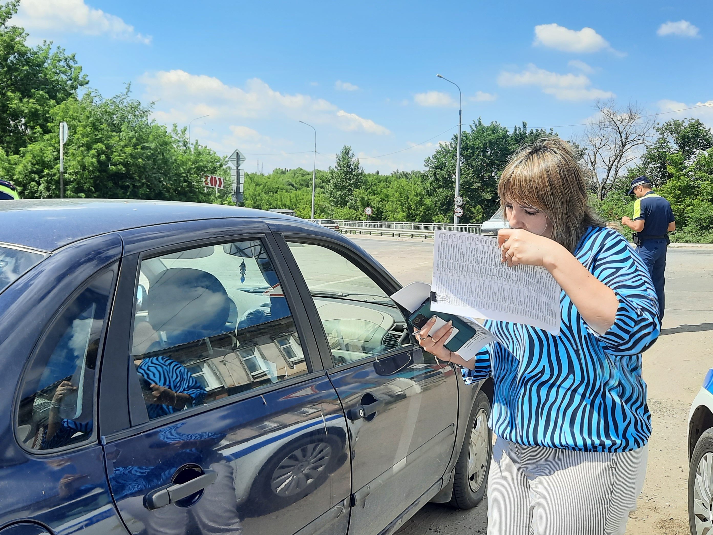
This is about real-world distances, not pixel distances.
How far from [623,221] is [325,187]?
6904 centimetres

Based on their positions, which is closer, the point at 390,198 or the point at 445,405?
the point at 445,405

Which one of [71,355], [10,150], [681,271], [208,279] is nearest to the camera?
[71,355]

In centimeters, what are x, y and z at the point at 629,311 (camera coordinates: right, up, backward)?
(66, -10, -161)

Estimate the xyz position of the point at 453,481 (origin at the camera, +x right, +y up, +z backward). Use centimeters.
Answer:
(49, -108, -342)

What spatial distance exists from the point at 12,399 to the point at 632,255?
1529 mm

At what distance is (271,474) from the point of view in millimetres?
1930

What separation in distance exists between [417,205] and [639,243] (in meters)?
57.0

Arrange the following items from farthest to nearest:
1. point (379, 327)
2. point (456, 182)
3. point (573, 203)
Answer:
point (456, 182) → point (379, 327) → point (573, 203)

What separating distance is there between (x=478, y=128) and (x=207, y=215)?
2574 inches

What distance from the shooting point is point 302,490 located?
2.07m

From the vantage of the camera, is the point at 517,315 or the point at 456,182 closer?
the point at 517,315

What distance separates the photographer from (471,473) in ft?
11.7

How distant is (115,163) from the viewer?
26.0m

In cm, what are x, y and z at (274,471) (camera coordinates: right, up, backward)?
(-24, -59, -194)

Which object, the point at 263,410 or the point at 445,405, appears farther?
the point at 445,405

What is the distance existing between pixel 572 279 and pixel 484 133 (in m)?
65.3

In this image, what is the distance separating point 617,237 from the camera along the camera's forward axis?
5.83ft

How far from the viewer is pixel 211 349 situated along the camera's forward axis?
2.03 meters

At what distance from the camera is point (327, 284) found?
3.03m

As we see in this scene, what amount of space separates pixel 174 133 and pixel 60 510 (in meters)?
30.8

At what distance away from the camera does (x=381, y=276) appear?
2.89 meters

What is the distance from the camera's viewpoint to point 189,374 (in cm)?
189
